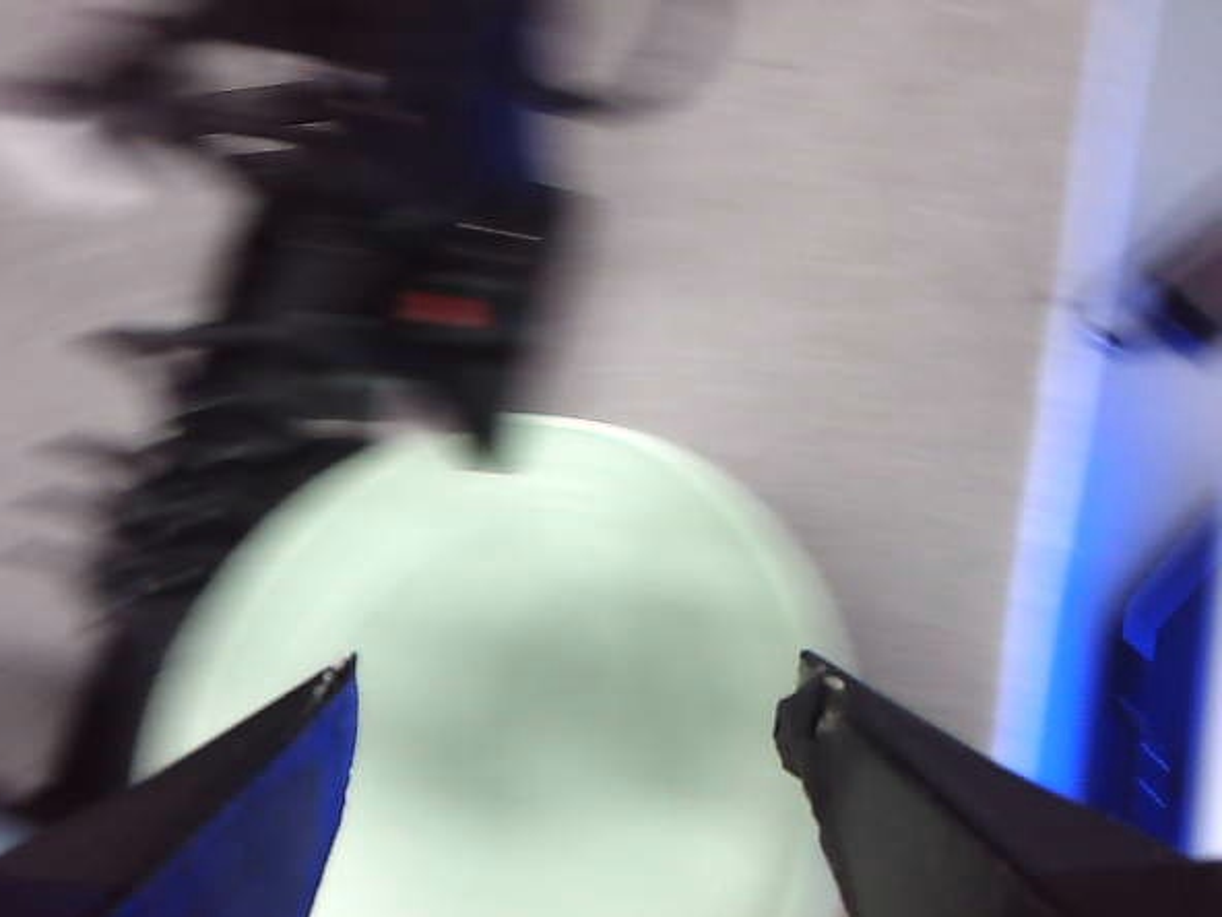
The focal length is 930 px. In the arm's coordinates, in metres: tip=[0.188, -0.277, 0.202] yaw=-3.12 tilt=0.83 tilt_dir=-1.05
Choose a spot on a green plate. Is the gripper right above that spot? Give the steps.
Green plate: at (521, 703)
Spot straight below the gripper: (866, 768)
Error right in the picture ≈ -0.109 m
Error up in the picture ≈ 0.024 m
Picture right, in the arm's axes = (cos(yaw), sin(yaw)) = (cos(-3.12), sin(-3.12)) = (-1.000, -0.022)
Picture up, in the arm's axes = (-sin(yaw), cos(yaw)) = (0.022, -1.000)
Move = error right × picture right + error up × picture up = -0.109 × (-1.000, -0.022) + 0.024 × (0.022, -1.000) = (0.110, -0.022) m
Goal = tip + move = (0.188, -0.277) + (0.110, -0.022) = (0.298, -0.299) m
Length of the move = √(0.110² + (-0.022)²) = 0.112 m
Lined up (within 0.02 m)? 0.112 ≥ 0.02, so no
